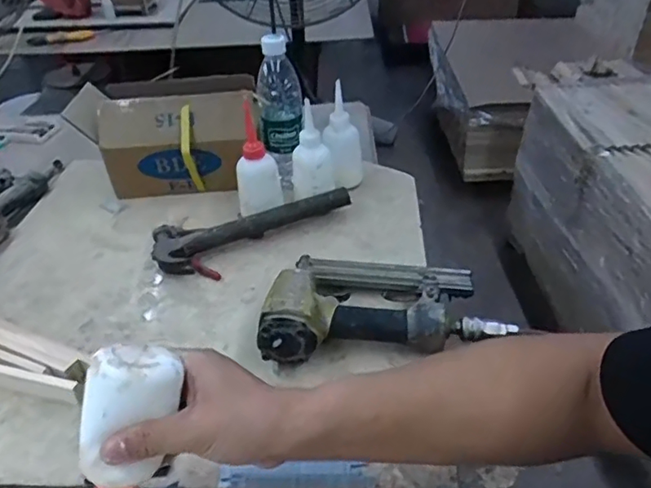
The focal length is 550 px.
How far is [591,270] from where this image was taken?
47.26 inches

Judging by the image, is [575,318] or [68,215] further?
[575,318]

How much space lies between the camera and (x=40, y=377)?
1.824ft

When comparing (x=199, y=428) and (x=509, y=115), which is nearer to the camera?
(x=199, y=428)

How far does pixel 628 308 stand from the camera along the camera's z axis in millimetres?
1040

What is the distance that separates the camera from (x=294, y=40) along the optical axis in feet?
5.268

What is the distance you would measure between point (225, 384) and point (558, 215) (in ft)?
3.802

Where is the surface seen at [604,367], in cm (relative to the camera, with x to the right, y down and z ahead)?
(19.0, 8.4, 37.4)

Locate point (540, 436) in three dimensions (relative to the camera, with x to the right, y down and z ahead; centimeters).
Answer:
(14.9, 13.4, 38.1)

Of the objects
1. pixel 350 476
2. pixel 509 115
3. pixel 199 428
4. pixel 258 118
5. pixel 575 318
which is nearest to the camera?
pixel 199 428

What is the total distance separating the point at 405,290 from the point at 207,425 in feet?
1.048

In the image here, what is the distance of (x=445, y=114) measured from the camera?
2384 mm

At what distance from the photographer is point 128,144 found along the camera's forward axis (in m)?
0.812

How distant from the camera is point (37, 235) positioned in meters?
0.800

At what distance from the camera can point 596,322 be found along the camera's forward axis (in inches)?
45.86

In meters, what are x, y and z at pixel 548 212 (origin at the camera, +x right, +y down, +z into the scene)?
(0.573, -0.081, 1.407)

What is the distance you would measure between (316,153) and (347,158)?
0.093 metres

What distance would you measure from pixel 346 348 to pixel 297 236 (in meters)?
0.208

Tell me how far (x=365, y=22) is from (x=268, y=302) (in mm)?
1492

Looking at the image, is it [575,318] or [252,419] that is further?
[575,318]

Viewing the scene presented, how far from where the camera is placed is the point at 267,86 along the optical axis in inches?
31.45

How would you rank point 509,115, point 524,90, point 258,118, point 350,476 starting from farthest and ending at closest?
point 524,90 > point 509,115 > point 258,118 > point 350,476

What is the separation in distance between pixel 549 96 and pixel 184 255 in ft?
4.043
